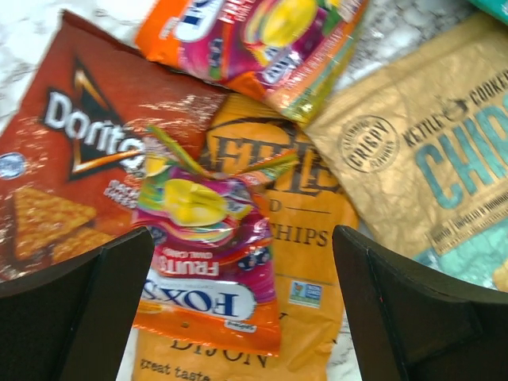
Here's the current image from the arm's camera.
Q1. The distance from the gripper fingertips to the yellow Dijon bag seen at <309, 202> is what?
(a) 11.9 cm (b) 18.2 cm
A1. a

